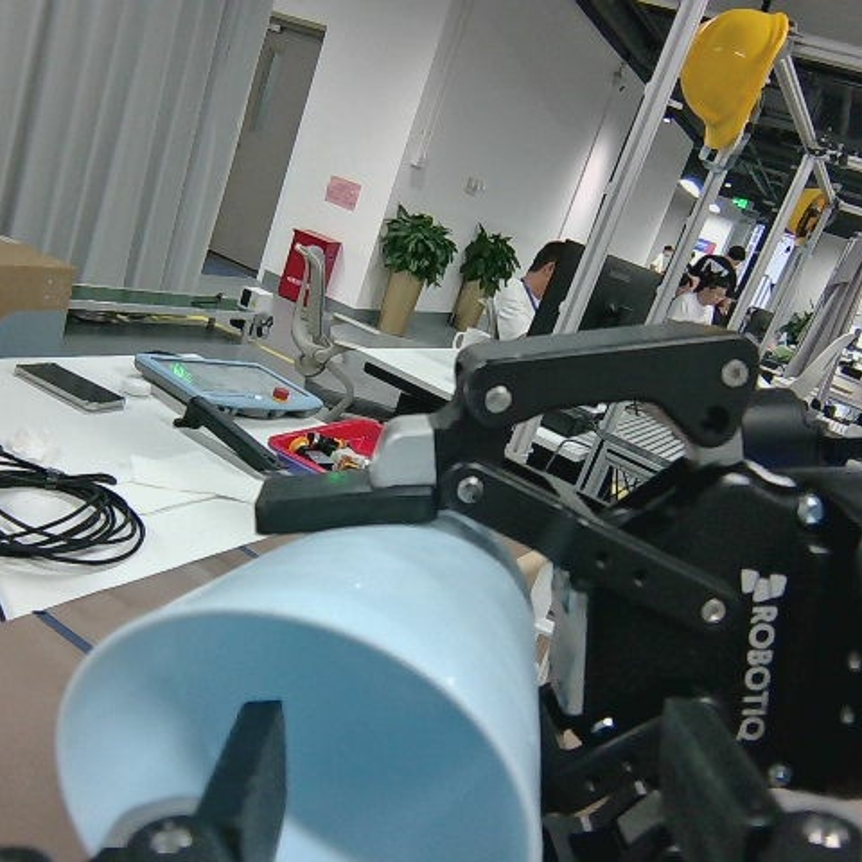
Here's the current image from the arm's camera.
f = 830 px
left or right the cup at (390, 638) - Left.
